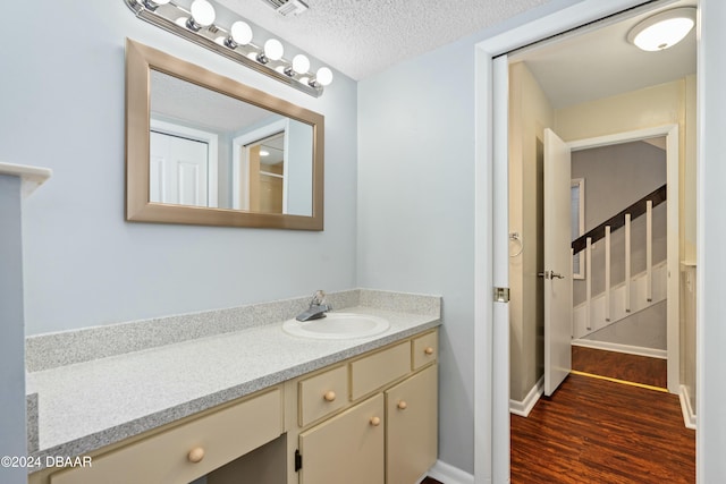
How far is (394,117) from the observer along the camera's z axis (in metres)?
1.92

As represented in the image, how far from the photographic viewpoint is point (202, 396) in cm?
84

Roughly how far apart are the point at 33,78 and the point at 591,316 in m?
4.80

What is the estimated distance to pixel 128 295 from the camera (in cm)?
118

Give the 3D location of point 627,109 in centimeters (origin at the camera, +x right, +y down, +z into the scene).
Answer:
(213, -107, 279)

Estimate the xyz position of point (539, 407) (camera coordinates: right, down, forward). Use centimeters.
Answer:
(125, 117, 245)

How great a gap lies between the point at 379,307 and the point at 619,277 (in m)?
3.41

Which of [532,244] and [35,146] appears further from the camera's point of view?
[532,244]

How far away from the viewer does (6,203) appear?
465 millimetres

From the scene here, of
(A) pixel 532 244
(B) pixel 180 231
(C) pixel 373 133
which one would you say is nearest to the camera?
(B) pixel 180 231

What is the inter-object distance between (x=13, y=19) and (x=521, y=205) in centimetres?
248

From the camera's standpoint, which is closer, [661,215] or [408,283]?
[408,283]

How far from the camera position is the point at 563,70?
8.02 feet

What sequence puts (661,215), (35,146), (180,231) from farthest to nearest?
(661,215) → (180,231) → (35,146)

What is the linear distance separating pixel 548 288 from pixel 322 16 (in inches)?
87.6

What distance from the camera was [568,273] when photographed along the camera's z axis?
2951 millimetres

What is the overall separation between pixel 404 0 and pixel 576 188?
373cm

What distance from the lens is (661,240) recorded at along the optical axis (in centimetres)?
368

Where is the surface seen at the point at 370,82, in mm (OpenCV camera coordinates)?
(43, -936, 2029)

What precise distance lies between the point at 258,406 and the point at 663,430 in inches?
99.2

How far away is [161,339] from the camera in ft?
4.05

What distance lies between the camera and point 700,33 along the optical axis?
1172mm

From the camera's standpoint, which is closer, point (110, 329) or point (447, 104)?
point (110, 329)
